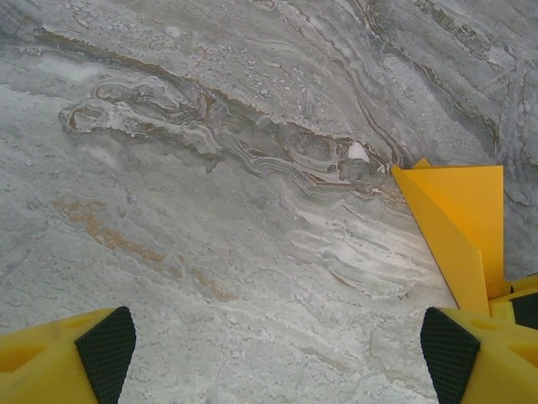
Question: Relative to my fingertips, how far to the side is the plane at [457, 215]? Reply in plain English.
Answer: The left/right displacement of the plane at [457, 215] relative to the tool tip is 147 mm to the right.

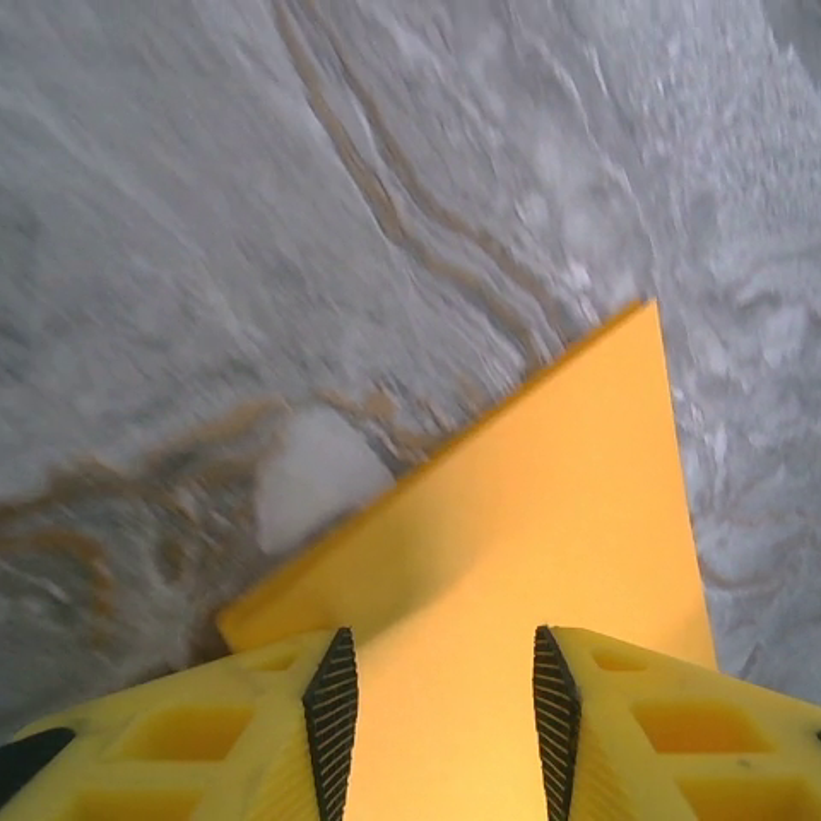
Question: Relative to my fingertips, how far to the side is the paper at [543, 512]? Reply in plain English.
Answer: The left/right displacement of the paper at [543, 512] relative to the tool tip is 18 mm to the right.

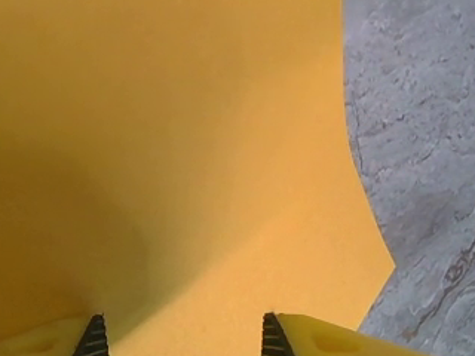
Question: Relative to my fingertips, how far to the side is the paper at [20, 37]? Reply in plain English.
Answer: The left/right displacement of the paper at [20, 37] relative to the tool tip is 22 mm to the left.

